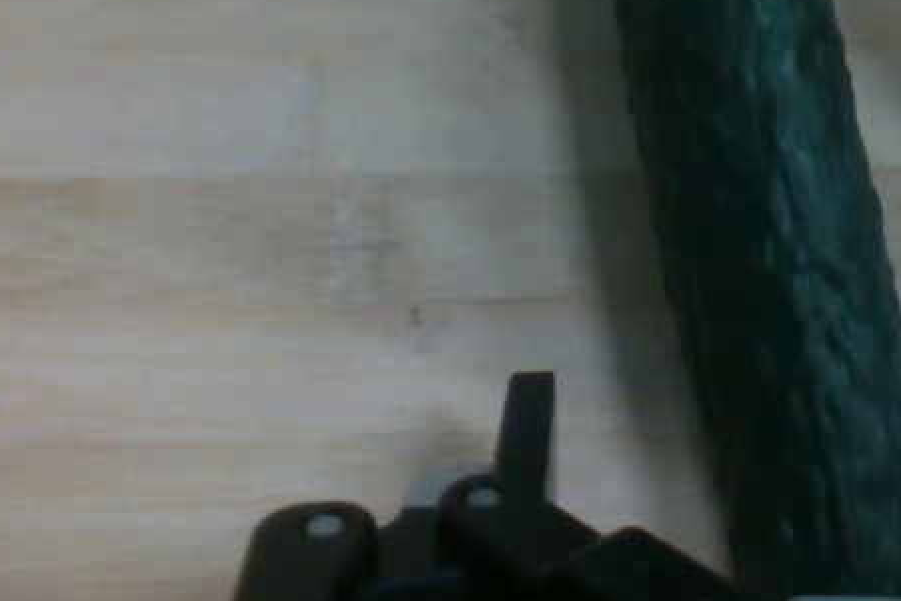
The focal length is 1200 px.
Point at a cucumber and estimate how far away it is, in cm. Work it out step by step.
Position in the image: (766, 202)
Edges: (650, 180), (860, 139)
Apparent size = sqrt((860 - 650)**2 + (180 - 139)**2) = 214 px
Actual size ~ 3.6 cm
Depth = focal length * actual size / apparent size = 1200 * 3.6 / 214 = 20.2 cm
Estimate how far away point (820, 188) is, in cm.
19.5
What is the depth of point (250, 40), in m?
0.232
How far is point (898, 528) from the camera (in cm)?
19.0
